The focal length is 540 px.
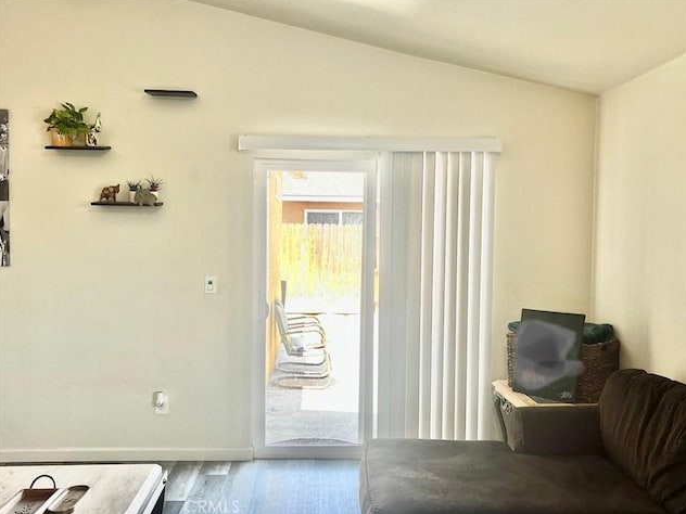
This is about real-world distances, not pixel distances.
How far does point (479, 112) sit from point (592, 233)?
3.31 ft

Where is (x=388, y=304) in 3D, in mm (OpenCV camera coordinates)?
(275, 288, 3303)

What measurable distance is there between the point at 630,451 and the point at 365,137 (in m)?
2.11

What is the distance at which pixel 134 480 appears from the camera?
6.75 ft

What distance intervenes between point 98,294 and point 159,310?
1.25ft

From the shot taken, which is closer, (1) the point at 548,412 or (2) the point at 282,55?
(1) the point at 548,412

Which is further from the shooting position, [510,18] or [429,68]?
[429,68]

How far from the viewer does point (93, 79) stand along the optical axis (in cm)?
326

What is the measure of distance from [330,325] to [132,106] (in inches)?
70.7

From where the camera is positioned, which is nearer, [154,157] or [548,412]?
[548,412]

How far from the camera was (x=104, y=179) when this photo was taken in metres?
3.27

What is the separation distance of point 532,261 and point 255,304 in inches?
67.8

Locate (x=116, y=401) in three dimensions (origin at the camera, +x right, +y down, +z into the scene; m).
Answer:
(-1.40, 0.90, 3.35)

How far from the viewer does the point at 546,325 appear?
9.53 ft

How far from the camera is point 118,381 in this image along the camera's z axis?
11.0ft

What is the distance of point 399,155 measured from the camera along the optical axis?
3.25 metres

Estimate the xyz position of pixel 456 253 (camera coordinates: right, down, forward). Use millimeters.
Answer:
(686, -23, 3268)

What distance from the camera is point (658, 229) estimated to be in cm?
255

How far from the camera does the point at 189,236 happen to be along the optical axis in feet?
10.8

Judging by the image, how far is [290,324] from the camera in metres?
3.40

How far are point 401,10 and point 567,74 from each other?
1040mm
